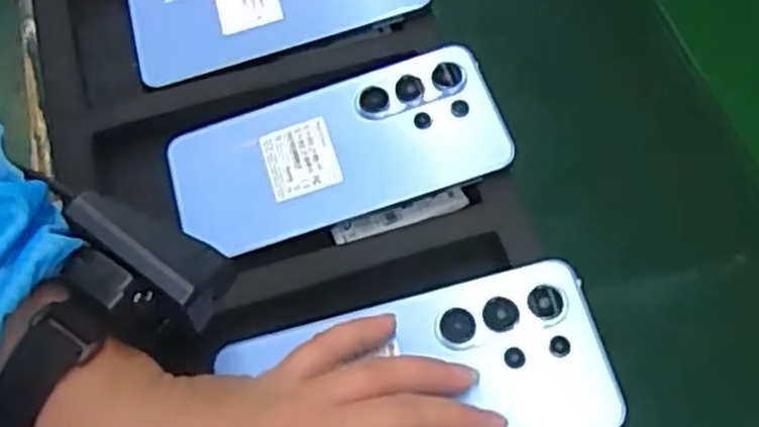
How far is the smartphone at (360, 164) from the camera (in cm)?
41.5
